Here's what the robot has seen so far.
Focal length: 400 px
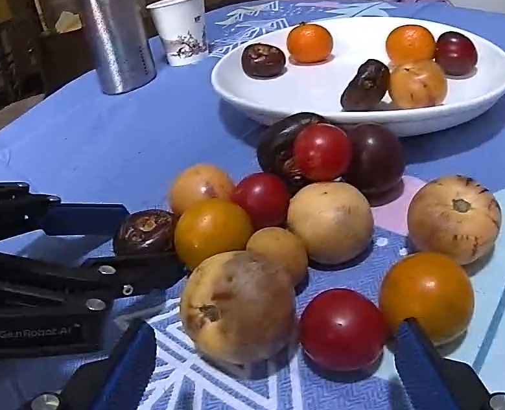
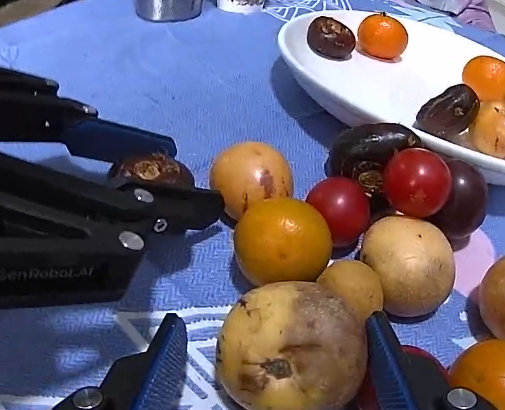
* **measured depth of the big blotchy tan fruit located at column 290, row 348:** 104 mm
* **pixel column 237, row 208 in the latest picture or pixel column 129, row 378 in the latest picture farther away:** Pixel column 237, row 208 in the latest picture
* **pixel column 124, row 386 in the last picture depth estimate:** 80 mm
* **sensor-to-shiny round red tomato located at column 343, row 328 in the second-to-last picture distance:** 135 mm
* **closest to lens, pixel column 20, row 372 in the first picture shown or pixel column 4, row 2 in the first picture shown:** Pixel column 20, row 372 in the first picture shown
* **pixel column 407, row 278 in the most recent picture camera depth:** 140 mm
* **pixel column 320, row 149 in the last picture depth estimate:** 233 mm
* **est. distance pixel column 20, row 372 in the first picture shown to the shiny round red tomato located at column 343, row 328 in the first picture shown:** 158 mm
